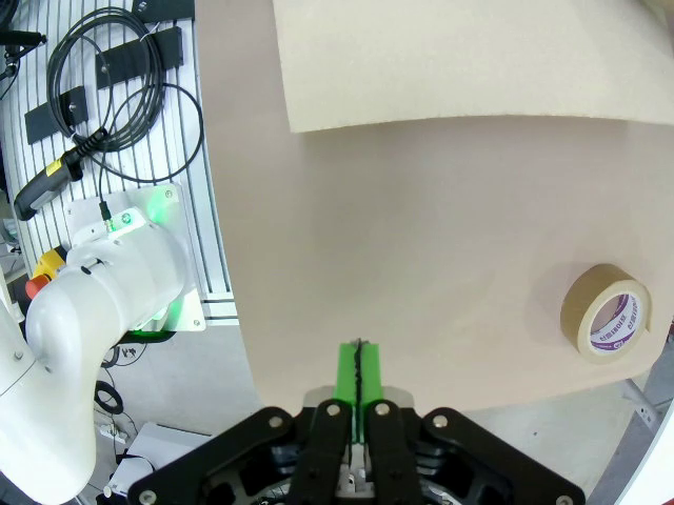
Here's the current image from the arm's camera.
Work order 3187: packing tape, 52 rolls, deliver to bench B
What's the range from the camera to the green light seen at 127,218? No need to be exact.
Looks like 50 cm.
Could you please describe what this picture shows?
A gripper with green fingertips hangs over a work surface covered in brown paper, with a roll of tape on the right and a white robot arm and coiled black cable on the left.
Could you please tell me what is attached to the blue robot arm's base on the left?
The robot arm on the left is actually white, not blue, and a black cable is plugged in at its base.
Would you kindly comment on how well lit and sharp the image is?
The image is brightly lit and reasonably clear, with soft shadows on the paper.
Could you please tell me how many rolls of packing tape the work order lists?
The work order lists 52 rolls of packing tape.
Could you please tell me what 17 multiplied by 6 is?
It is 102.
